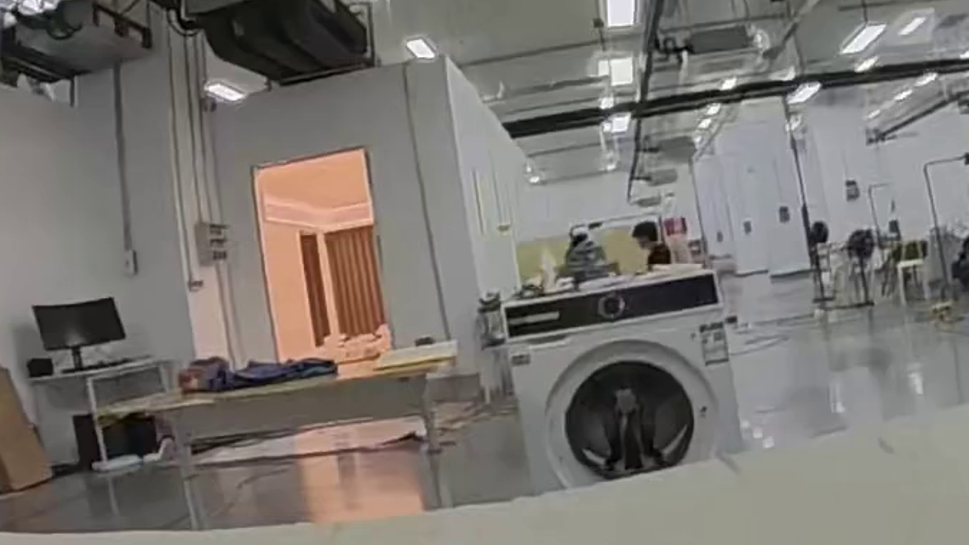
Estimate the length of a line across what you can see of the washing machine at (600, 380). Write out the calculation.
True size ≈ 58.2 cm
Opposite edges: (516, 396), (729, 356)
Size in pixels = √((729 − 516)² + (396 − 356)²) = 217 px
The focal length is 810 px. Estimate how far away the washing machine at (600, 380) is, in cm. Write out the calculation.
Distance from the camera = focal length × true size / size in pixels = 810 × 58.2 / 217 = 217.2 cm
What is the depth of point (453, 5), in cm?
883.3
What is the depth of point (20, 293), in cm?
512.9
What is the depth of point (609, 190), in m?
8.357
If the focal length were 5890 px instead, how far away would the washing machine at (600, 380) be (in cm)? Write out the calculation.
Distance from the camera = focal length × true size / size in pixels = 5890 × 58.2 / 217 = 1579.7 cm
